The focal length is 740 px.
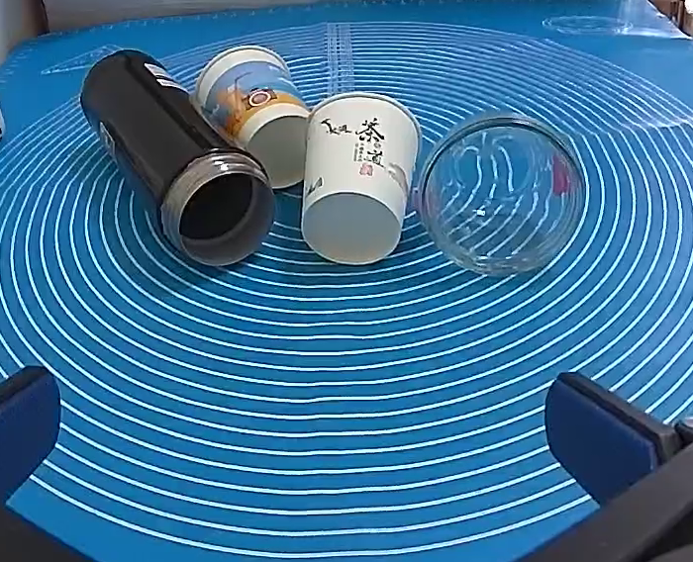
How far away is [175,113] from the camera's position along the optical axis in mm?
413

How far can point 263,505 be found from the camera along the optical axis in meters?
0.281

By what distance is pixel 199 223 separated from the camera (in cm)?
38.4

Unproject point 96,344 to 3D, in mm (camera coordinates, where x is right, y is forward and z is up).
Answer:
(-124, 356, -34)

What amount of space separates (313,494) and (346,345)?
0.085 metres

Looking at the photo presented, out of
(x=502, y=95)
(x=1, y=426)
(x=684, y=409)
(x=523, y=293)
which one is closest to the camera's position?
(x=1, y=426)

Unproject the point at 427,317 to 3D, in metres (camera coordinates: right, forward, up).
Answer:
(0.039, 0.360, -0.018)

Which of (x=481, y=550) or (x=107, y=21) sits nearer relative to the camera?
(x=481, y=550)

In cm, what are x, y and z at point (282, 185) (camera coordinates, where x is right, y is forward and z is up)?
(-3.9, 44.6, 5.8)

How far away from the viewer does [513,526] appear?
26.6cm

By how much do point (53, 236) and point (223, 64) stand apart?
0.509 feet

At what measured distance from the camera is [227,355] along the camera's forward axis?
0.346m

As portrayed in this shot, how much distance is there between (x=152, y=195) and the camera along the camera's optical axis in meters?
0.378

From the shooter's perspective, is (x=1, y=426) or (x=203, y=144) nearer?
(x=1, y=426)

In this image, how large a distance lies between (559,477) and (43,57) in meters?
0.639

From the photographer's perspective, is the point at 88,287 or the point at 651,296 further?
the point at 88,287

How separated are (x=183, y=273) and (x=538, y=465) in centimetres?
21.4

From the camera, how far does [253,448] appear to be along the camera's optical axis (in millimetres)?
302

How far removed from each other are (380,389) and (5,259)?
0.807ft

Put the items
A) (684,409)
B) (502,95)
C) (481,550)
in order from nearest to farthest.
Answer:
(481,550) → (684,409) → (502,95)

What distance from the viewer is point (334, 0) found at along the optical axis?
0.731 m

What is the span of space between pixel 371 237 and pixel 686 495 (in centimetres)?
30.4

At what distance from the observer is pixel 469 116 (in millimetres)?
519
